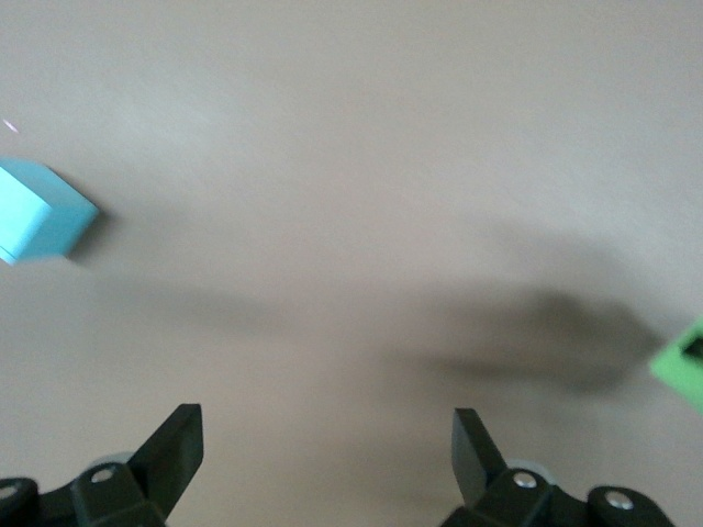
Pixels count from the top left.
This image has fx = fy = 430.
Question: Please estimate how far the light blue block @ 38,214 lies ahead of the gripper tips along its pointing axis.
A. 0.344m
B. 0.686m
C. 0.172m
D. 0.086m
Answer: C. 0.172m

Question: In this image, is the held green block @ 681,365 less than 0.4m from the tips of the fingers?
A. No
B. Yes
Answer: B. Yes

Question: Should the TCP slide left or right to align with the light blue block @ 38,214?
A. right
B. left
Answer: B. left

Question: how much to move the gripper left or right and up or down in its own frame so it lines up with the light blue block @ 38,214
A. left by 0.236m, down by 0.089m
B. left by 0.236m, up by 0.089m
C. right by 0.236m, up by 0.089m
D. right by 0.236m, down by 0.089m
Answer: B. left by 0.236m, up by 0.089m

